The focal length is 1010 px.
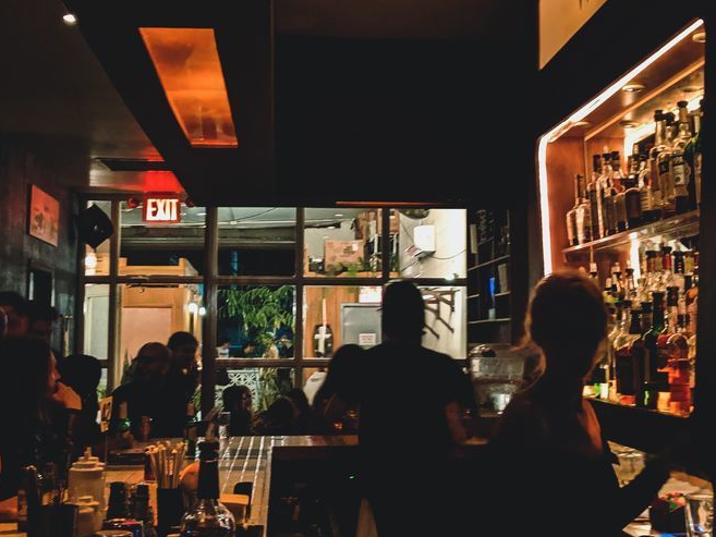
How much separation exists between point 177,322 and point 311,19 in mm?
6314

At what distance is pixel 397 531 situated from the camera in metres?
3.34

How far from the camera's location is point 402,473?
3.61 metres

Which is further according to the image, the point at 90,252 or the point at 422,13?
the point at 90,252

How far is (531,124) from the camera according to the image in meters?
5.05

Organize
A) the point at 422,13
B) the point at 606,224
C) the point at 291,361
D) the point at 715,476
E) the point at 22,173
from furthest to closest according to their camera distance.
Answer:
1. the point at 291,361
2. the point at 22,173
3. the point at 422,13
4. the point at 606,224
5. the point at 715,476

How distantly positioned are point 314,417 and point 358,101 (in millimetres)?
1923

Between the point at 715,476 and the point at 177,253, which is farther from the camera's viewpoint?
the point at 177,253

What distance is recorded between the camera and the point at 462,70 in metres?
5.97

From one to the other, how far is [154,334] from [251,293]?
1.37 m

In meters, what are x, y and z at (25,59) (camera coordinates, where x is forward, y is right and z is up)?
(5.99, -1.98, 1.25)

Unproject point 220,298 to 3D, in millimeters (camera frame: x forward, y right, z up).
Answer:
(10610, -1439, -317)

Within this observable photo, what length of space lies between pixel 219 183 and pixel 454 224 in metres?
4.85

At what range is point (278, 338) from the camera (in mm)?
10696

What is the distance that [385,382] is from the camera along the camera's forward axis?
3724 mm

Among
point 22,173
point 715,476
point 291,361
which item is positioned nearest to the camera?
point 715,476

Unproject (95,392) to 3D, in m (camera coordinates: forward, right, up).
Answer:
(6.48, -1.67, -0.79)

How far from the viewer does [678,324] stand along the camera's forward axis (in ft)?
12.0

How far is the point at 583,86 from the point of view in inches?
158

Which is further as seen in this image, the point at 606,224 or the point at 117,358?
the point at 117,358

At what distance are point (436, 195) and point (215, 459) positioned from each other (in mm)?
3946

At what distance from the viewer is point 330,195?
19.9 feet

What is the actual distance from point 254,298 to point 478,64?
5278 mm
